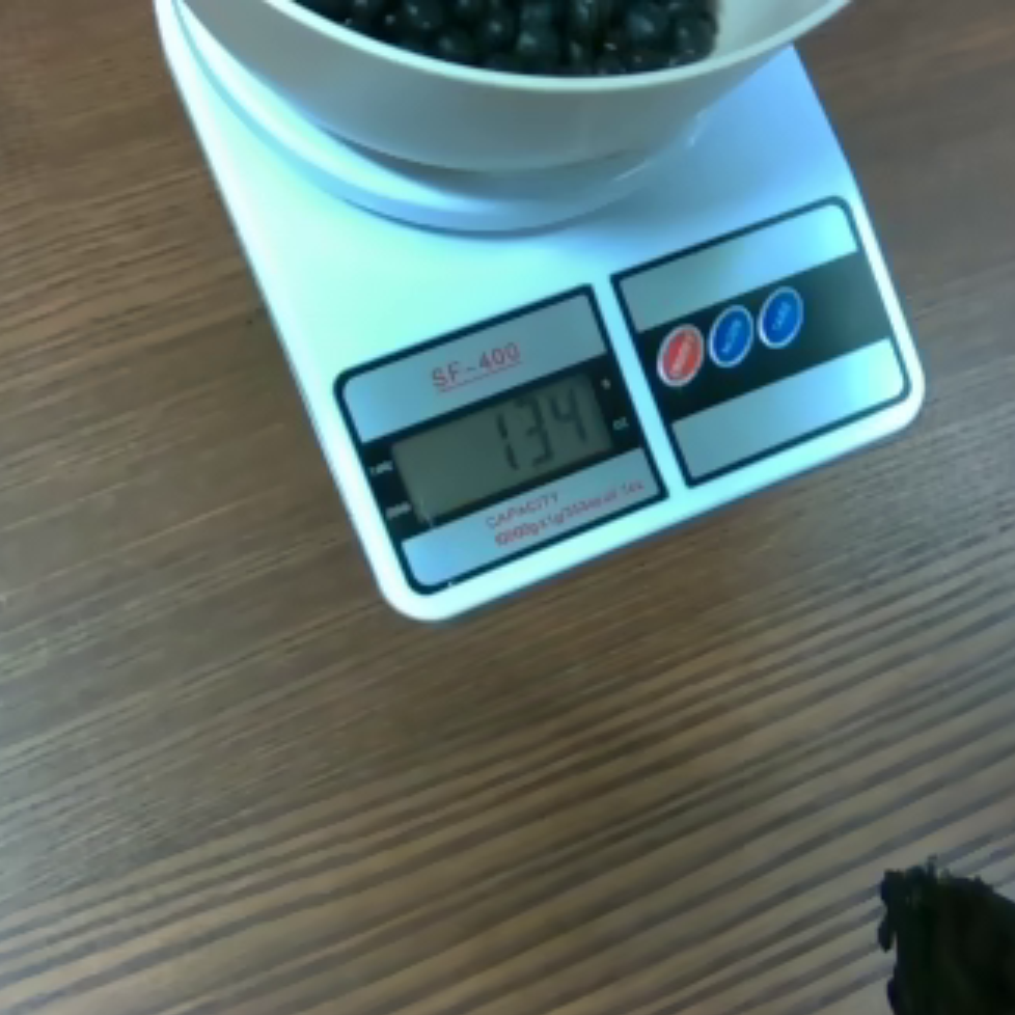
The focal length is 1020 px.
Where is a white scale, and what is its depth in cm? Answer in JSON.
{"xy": [580, 375], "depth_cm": 24.4}
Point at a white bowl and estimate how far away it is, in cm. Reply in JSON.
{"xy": [462, 119], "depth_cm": 17.5}
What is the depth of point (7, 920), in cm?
23.2
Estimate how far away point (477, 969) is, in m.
0.25
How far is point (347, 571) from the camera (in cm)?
25.1
